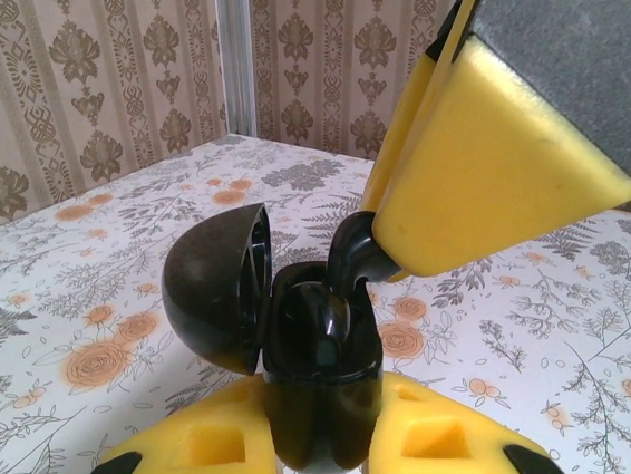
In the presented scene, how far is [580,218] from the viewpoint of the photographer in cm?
6.6

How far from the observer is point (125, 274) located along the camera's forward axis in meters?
0.402

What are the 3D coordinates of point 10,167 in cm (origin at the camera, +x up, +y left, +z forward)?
(8.2, 36.3, 51.1)

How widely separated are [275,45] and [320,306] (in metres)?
0.754

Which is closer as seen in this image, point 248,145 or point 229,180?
point 229,180

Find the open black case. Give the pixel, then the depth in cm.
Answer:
[216,290], 6.4 cm

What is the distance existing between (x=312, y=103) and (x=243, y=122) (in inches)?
5.82

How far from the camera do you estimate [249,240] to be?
0.076 m

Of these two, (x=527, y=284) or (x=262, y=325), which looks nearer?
(x=262, y=325)

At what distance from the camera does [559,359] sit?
1.025ft

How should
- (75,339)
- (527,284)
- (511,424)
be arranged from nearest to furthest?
1. (511,424)
2. (75,339)
3. (527,284)

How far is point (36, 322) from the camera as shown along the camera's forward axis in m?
0.344

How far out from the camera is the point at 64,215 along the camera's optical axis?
504 millimetres

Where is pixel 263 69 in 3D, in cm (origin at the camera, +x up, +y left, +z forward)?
(29.8, 9.2, 77.3)

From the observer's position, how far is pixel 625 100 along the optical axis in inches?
2.42

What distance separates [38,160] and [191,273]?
0.581 meters

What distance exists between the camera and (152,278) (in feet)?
1.301

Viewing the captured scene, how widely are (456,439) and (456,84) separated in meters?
0.055
